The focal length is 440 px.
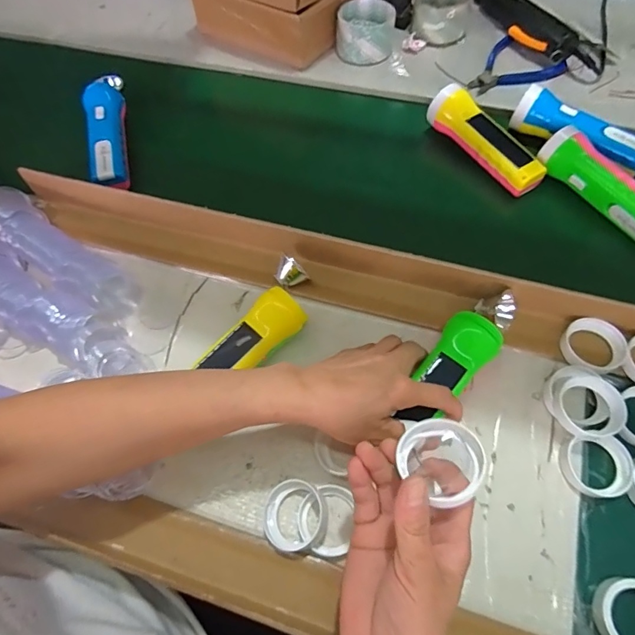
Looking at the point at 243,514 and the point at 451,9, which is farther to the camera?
the point at 451,9

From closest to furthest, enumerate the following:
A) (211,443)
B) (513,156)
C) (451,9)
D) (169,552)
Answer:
1. (169,552)
2. (211,443)
3. (513,156)
4. (451,9)

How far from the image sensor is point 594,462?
382 mm

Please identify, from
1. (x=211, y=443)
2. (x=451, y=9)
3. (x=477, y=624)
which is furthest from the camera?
(x=451, y=9)

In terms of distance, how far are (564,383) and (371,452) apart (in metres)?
0.213

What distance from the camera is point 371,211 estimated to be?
578mm

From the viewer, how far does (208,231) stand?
488mm

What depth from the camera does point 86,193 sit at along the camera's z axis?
507 mm

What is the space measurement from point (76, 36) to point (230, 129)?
15.75 inches

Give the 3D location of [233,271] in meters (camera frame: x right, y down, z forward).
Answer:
(-0.098, -0.052, 0.512)

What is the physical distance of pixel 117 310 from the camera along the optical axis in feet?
1.532

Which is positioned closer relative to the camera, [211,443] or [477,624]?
[477,624]

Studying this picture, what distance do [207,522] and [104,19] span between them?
87.0 centimetres

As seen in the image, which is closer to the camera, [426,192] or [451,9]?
[426,192]

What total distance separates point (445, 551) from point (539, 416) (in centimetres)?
19.6

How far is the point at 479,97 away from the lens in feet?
2.097

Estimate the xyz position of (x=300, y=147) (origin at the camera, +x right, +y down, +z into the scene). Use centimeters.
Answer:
(-2.5, -23.9, 63.8)

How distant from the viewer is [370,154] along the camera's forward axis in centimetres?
61.6

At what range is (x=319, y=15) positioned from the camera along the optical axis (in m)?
0.649

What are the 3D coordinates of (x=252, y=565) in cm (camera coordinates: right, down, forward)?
(-5.4, 20.6, 35.3)

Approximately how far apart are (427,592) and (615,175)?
0.486 metres

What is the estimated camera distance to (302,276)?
0.454 metres

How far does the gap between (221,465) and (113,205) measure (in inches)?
12.60
